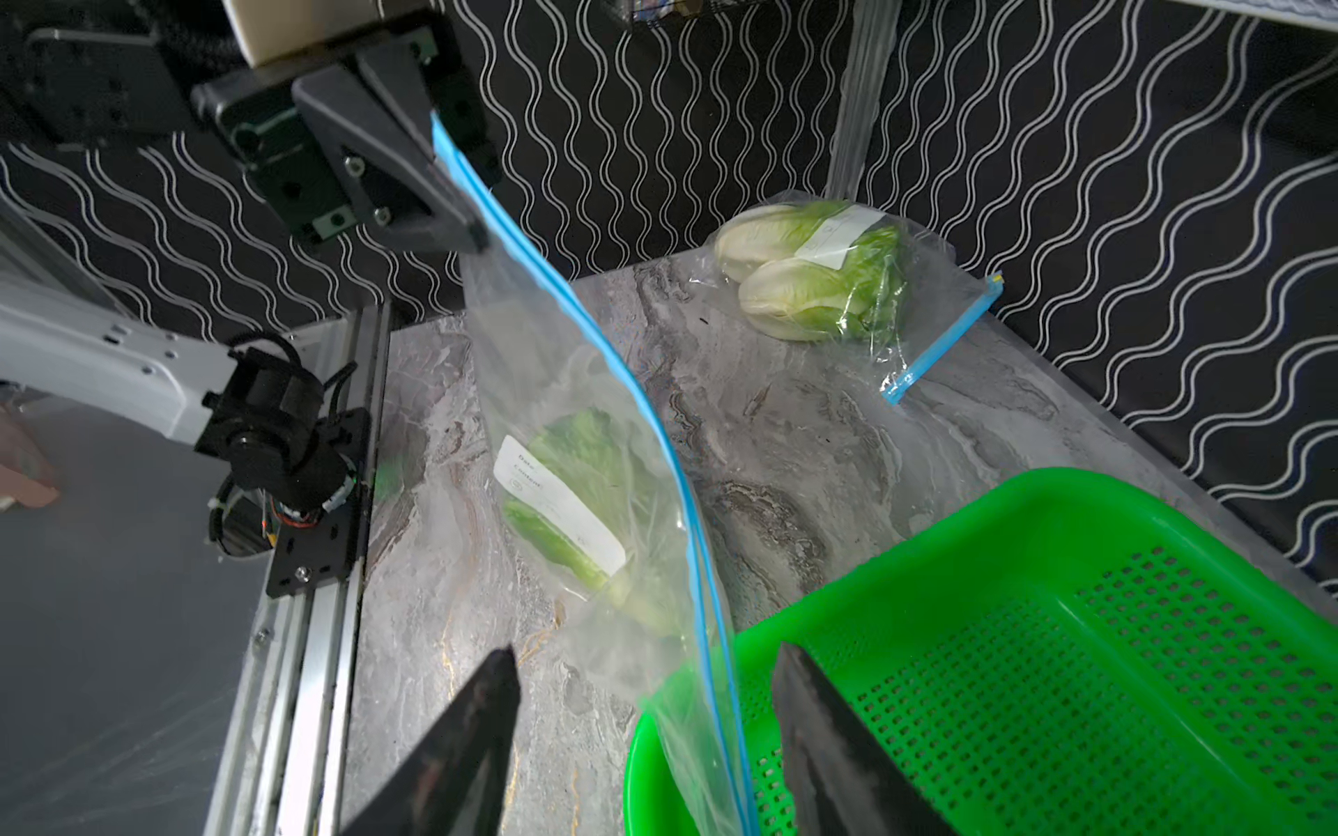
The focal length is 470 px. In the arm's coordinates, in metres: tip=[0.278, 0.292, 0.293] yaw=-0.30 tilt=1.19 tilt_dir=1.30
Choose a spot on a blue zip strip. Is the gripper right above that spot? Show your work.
Blue zip strip: pixel (453, 161)
Going straight down, the gripper lands at: (673, 784)
Offset right in the image ≈ -0.067 m
Offset up in the image ≈ 0.140 m
Image right, in the arm's axes = (cos(yaw), sin(yaw)) = (cos(-0.30), sin(-0.30)) = (0.955, -0.296)
Image up, in the arm's axes = (-sin(yaw), cos(yaw)) = (0.296, 0.955)
Move = offset right · image right + offset up · image up = -0.067 · (0.955, -0.296) + 0.140 · (0.296, 0.955) = (-0.023, 0.154) m
Target = tip + move = (0.278, 0.292) + (-0.023, 0.154) = (0.255, 0.446) m
Length of the move = √((-0.023)² + 0.154²) = 0.156 m
Lined up (within 0.02 m)? 0.156 ≥ 0.02, so no
